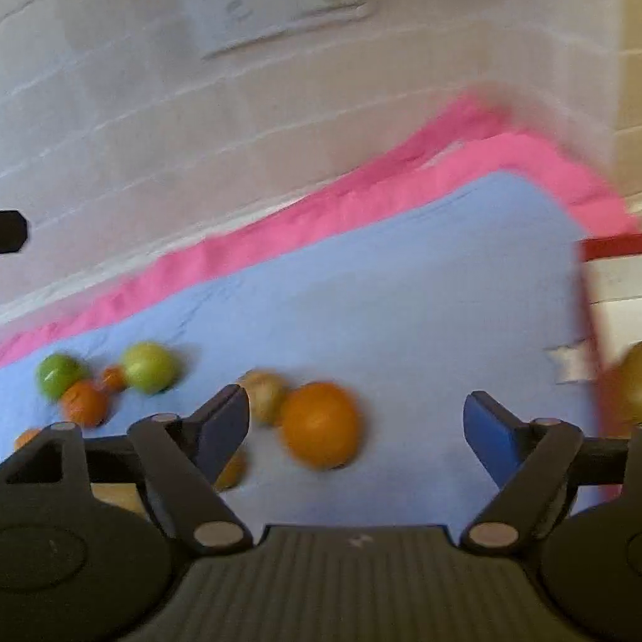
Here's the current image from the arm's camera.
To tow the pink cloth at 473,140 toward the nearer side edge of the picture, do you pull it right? yes
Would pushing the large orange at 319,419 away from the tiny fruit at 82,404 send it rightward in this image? yes
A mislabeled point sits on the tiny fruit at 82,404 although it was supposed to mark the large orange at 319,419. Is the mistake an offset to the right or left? left
